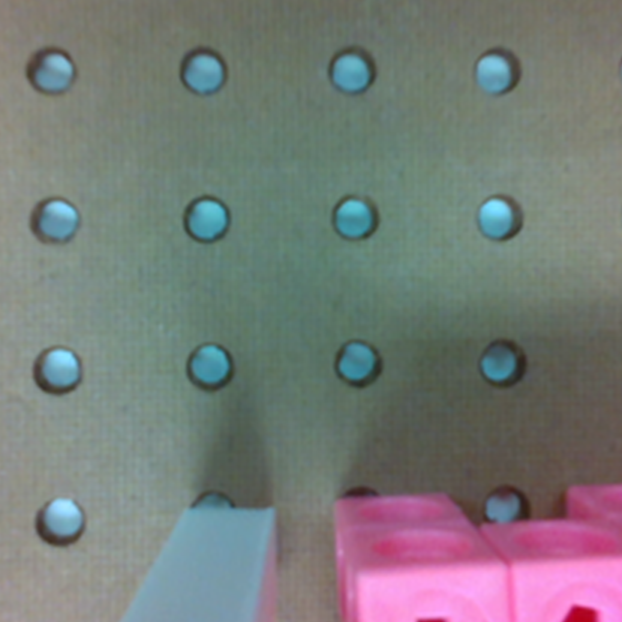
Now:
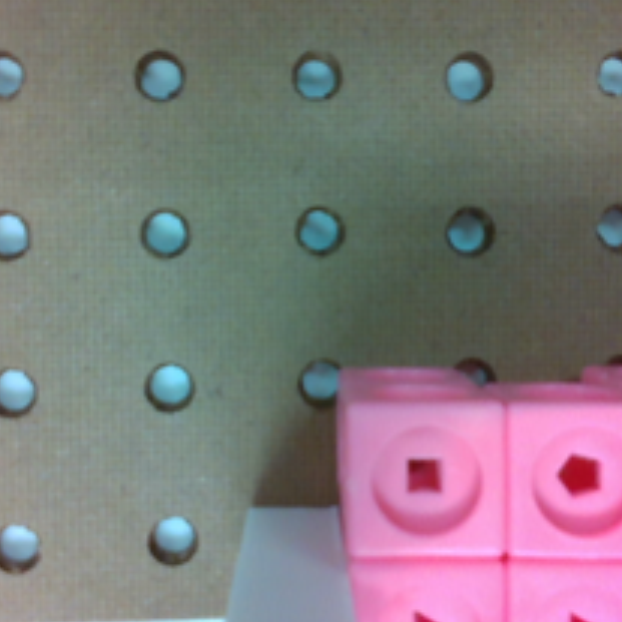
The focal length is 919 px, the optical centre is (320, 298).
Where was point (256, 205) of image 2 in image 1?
[297, 339]
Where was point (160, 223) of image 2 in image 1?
[205, 355]
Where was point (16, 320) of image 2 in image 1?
[67, 451]
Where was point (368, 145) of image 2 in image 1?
[404, 281]
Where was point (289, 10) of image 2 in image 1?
[330, 155]
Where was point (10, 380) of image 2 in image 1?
[60, 507]
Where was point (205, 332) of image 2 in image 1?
[248, 461]
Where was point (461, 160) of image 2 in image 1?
[493, 295]
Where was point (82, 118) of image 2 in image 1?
[133, 258]
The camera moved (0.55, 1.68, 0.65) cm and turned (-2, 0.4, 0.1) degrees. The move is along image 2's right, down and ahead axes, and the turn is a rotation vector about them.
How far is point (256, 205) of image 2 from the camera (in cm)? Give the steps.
Match in image 1: (297, 339)
Lens distortion: small
Without the rotation = (297, 339) rotated by (2, -0.4, -0.1) degrees = (291, 307)
Shift in y = 307 - 205 = 102 px
Pixels from centre = 307 - 298 = 9 px
Depth = (focal length × move down - pixels from centre × move ahead) / shift = (919 × 1.68 - 9 × 0.65) / 102 = (1543.92 - 5.85) / 102 = 1538.07 / 102 = 15.1 cm
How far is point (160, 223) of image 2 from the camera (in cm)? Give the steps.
Match in image 1: (205, 355)
Lens distortion: small
Without the rotation = (205, 355) rotated by (2, -0.4, -0.1) degrees = (199, 323)
Shift in y = 323 - 223 = 100 px
Pixels from centre = 323 - 298 = 25 px
Depth = (focal length × move down - pixels from centre × move ahead) / shift = (919 × 1.68 - 25 × 0.65) / 100 = (1543.92 - 16.25) / 100 = 1527.67 / 100 = 15.3 cm
